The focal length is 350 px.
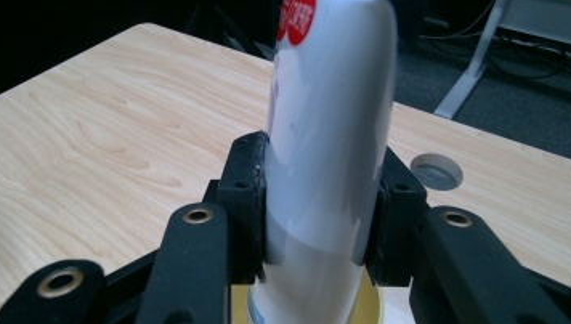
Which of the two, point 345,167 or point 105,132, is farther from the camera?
point 105,132

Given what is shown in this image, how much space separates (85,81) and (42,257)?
0.947 ft

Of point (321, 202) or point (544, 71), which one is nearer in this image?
point (321, 202)

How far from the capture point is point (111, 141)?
402 mm

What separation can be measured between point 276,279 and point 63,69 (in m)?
0.576

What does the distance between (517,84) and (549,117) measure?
0.224 metres

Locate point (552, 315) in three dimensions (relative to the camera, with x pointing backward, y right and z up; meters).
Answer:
(-0.051, 0.038, -0.022)

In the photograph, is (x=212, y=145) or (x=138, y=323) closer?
(x=138, y=323)

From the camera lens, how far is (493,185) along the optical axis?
335mm

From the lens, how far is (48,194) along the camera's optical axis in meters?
0.352

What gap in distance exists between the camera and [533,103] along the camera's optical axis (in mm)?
1411

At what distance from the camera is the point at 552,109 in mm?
1382

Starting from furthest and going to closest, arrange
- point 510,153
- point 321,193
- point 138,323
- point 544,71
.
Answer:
point 544,71 > point 510,153 > point 321,193 > point 138,323

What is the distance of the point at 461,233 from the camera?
0.227ft

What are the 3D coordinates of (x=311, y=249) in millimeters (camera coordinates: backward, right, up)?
(-76, 6, -19)

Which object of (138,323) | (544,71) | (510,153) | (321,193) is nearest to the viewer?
(138,323)

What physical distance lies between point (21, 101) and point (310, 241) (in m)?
0.548

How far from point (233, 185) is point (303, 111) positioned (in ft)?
0.086

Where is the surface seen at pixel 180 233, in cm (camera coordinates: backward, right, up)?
(-6.8, -2.0, -1.4)

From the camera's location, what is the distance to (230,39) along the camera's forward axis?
5.201ft

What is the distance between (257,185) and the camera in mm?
80

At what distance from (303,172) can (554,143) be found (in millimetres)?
1533

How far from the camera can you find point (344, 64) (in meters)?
0.057
